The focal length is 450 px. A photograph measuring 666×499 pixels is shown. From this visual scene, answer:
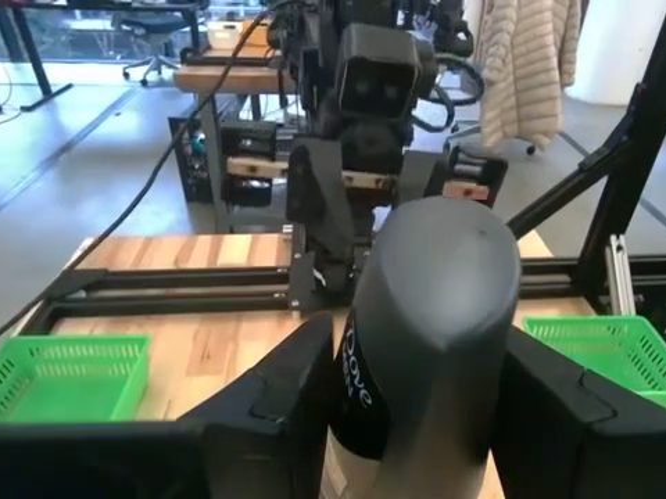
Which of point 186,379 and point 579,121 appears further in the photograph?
point 579,121

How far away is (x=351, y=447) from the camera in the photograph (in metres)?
0.084

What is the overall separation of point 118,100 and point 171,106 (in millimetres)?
504

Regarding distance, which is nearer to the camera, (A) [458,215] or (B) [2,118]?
(A) [458,215]

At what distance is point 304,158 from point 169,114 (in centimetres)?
407.6

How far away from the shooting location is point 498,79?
2.591 m

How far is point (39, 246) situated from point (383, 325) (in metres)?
2.659

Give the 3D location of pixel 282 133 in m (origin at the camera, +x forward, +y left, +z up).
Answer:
(0.306, 0.033, 0.078)

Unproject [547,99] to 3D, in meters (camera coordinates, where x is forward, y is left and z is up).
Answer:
(2.591, -1.282, 0.901)

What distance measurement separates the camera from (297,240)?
709 millimetres

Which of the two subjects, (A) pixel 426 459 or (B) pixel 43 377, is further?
(B) pixel 43 377

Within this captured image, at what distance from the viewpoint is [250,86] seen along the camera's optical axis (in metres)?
1.676

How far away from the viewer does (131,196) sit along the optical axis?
107.31 inches

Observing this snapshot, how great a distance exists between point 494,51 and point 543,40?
0.269 meters

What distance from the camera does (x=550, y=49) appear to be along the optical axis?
2459mm

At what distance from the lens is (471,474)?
0.081m

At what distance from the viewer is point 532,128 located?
8.978 ft
